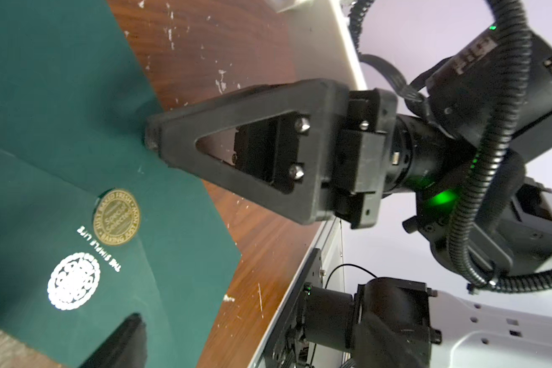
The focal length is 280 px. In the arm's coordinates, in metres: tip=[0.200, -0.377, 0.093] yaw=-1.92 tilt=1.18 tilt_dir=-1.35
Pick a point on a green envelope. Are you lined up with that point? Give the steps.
Green envelope: at (1, 98)
Going straight down, the gripper lands at: (104, 284)
Gap right in the picture: about -0.041 m
Gap up in the picture: about 0.069 m
Picture right, in the arm's axes = (cos(yaw), sin(yaw)) = (cos(-1.92), sin(-1.92)) = (-0.342, -0.940)
Picture up, in the arm's axes = (-sin(yaw), cos(yaw)) = (0.940, -0.342)
Move = gap right * picture right + gap up * picture up = -0.041 * (-0.342, -0.940) + 0.069 * (0.940, -0.342) = (0.079, 0.015) m
New position = tip + move = (0.200, -0.377) + (0.079, 0.015) = (0.279, -0.362) m
Length of the move = sqrt(0.079^2 + 0.015^2) = 0.080 m
Lined up (within 0.02 m)? 0.080 >= 0.02, so no
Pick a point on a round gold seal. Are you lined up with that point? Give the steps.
Round gold seal: at (115, 224)
Going straight down, the gripper lands at: (104, 284)
Gap right in the picture: about 0.005 m
Gap up in the picture: about 0.024 m
Picture right, in the arm's axes = (cos(yaw), sin(yaw)) = (cos(-1.92), sin(-1.92)) = (-0.342, -0.940)
Picture up, in the arm's axes = (-sin(yaw), cos(yaw)) = (0.940, -0.342)
Move = gap right * picture right + gap up * picture up = 0.005 * (-0.342, -0.940) + 0.024 * (0.940, -0.342) = (0.021, -0.013) m
New position = tip + move = (0.200, -0.377) + (0.021, -0.013) = (0.221, -0.390) m
Length of the move = sqrt(0.021^2 + (-0.013)^2) = 0.025 m
Lined up (within 0.02 m)? 0.025 >= 0.02, so no
